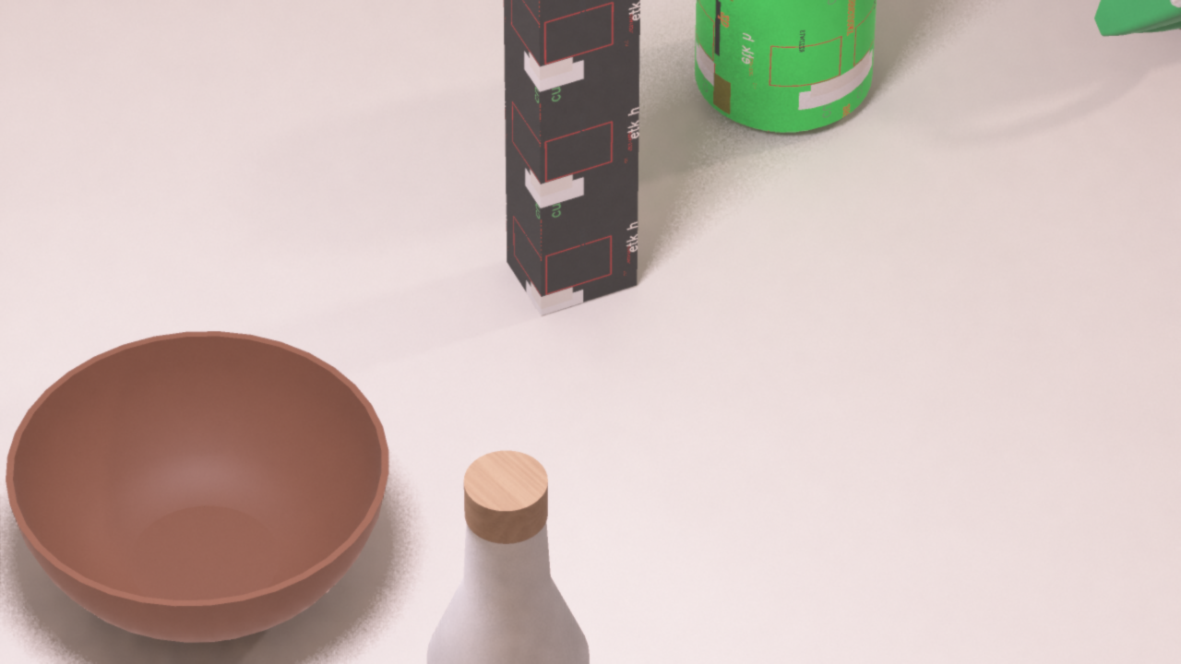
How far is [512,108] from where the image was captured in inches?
86.69

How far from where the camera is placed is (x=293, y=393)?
216.1 cm

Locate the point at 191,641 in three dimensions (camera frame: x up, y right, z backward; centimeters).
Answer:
(-12.3, -15.9, -208.3)

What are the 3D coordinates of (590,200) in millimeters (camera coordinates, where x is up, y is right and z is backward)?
(56, 0, -2217)

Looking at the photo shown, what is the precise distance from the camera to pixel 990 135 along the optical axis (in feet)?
7.66

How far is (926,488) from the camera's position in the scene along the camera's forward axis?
217.9 cm

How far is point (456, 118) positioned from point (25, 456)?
1.032 ft

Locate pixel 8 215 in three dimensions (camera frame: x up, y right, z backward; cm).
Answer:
(5.1, -25.5, -229.7)

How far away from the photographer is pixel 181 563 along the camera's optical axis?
2.14 metres

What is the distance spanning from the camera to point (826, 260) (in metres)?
2.28

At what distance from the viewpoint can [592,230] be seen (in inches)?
87.78

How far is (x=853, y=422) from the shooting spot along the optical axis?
2.21m

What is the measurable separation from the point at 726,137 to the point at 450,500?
25.3cm

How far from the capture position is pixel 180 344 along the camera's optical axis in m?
2.16

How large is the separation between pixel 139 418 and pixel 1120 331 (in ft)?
1.39

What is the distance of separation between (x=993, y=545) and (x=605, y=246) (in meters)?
0.22

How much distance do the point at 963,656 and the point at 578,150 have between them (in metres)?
0.27

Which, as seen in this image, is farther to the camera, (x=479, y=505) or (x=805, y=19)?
(x=805, y=19)

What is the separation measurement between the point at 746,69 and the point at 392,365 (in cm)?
21.5

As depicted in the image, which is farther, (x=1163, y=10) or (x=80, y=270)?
(x=80, y=270)
